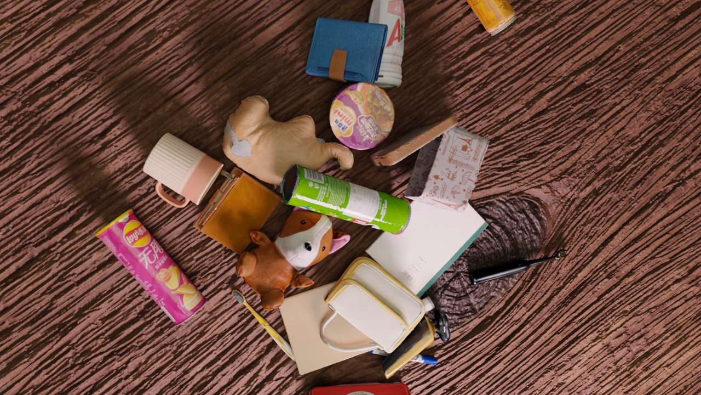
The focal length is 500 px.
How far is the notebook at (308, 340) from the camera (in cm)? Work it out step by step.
Opposite edges: (297, 365), (371, 340)
Real span across the line of sight ≈ 15.1 cm
Span in the image = √((371 - 297)² + (365 - 340)²) = 78 px
Depth = focal length · real span / span in the image = 500 · 15.1 / 78 = 96.8 cm
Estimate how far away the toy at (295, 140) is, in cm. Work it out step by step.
Opposite edges: (227, 119), (349, 169)
Real span across the line of sight ≈ 23.1 cm
Span in the image = √((349 - 227)² + (169 - 119)²) = 132 px
Depth = focal length · real span / span in the image = 500 · 23.1 / 132 = 87.5 cm
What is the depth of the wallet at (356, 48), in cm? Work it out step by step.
Opposite edges: (311, 44), (382, 56)
Real span across the line of sight ≈ 12.6 cm
Span in the image = √((382 - 311)² + (56 - 44)²) = 72 px
Depth = focal length · real span / span in the image = 500 · 12.6 / 72 = 87.5 cm
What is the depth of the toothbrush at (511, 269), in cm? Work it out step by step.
Opposite edges: (469, 279), (566, 252)
Real span across the line of sight ≈ 20.5 cm
Span in the image = √((566 - 469)² + (279 - 252)²) = 101 px
Depth = focal length · real span / span in the image = 500 · 20.5 / 101 = 101.5 cm
